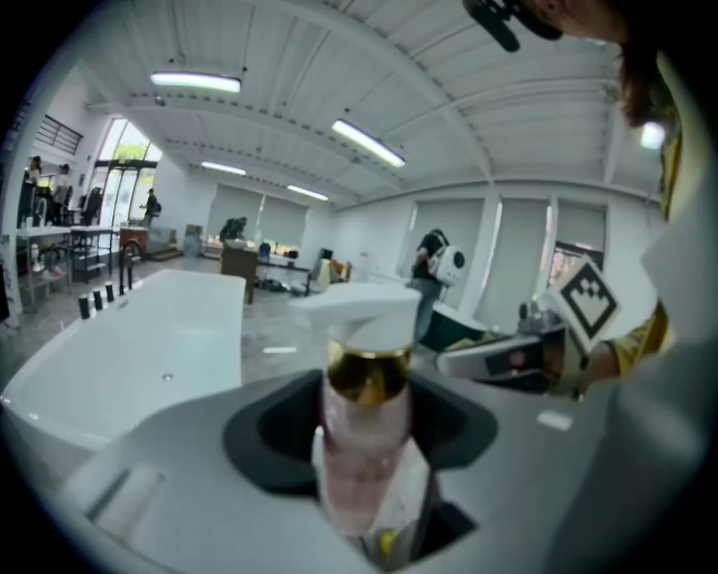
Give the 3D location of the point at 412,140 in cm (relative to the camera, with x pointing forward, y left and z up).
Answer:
(200.1, -77.0, 220.3)

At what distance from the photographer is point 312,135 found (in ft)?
6.95

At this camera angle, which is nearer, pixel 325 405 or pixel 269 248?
pixel 325 405

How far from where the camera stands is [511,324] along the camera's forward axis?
195.4 cm

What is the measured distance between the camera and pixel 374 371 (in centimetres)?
7.8

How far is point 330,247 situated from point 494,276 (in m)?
5.49

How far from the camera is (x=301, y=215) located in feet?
18.89

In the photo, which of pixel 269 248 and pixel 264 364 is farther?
pixel 269 248

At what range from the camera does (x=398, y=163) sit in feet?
7.25

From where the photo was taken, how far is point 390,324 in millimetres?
75

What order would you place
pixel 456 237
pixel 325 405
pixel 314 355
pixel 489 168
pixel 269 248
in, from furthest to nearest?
pixel 269 248 > pixel 456 237 > pixel 489 168 > pixel 314 355 > pixel 325 405

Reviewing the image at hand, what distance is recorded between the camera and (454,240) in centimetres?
271.3

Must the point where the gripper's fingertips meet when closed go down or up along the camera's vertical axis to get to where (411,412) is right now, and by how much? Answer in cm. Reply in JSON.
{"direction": "down", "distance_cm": 2.4}

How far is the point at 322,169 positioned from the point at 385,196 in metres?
1.72

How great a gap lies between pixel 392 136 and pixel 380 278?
8.051ft

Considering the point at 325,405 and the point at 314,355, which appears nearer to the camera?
the point at 325,405

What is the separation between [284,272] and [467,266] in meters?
4.89

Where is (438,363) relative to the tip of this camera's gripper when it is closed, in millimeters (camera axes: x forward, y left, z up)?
(45, -70, -24)

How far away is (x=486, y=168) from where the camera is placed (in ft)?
5.89

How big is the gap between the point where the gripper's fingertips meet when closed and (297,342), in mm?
1690

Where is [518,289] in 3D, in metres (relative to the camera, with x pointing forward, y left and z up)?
(1.913, -2.269, -0.027)

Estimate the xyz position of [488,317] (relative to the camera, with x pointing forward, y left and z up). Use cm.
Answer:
(222.2, -196.1, -46.0)

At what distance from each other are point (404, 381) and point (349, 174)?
456.4cm

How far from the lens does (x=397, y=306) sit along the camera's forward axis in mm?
75

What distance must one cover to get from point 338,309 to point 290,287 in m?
3.60

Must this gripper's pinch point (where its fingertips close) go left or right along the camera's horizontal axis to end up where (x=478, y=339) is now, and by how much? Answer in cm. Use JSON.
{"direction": "right", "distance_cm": 138.6}

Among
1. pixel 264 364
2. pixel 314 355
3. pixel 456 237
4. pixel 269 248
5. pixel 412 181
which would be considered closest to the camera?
pixel 264 364
